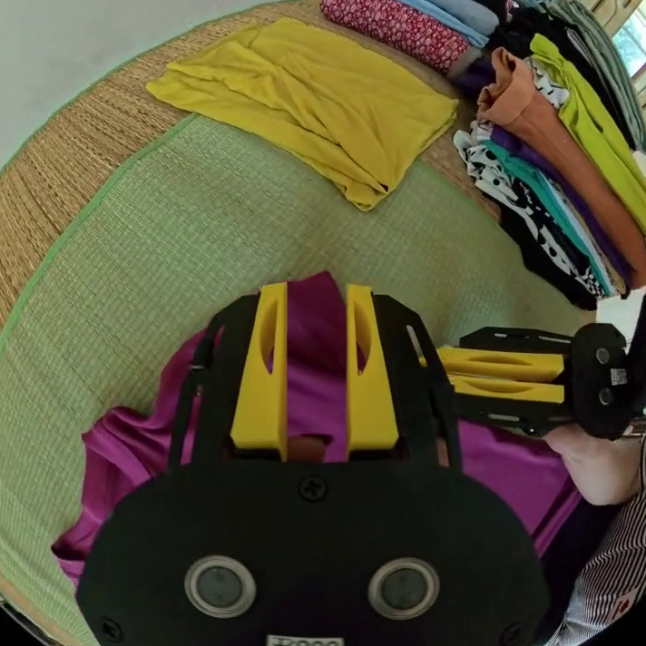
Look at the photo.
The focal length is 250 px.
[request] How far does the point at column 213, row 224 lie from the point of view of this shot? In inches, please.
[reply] 8.5 in
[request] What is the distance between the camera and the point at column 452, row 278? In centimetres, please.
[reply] 26.4 cm
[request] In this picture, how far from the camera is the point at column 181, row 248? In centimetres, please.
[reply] 20.7 cm
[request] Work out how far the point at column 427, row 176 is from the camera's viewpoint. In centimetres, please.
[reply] 28.5 cm
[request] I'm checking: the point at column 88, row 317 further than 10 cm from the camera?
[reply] yes
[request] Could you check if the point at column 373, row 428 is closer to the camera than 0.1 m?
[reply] yes
